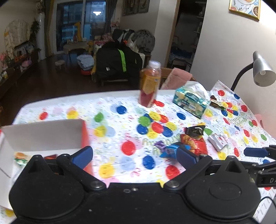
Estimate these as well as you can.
Input: How broad is the bottle near 149,84 in cm? Round it. Say it as you would aloud.
Output: Eight centimetres.
Input: Give me the range from the camera to the table near 51,105. In cm, please. Round it. Say it as you would aloud.
Output: Forty-six centimetres.
Input: Give me the range from the camera to the bottle near 149,84. In cm, please. Round it. Say it as you would aloud.
Output: Forty-seven centimetres.
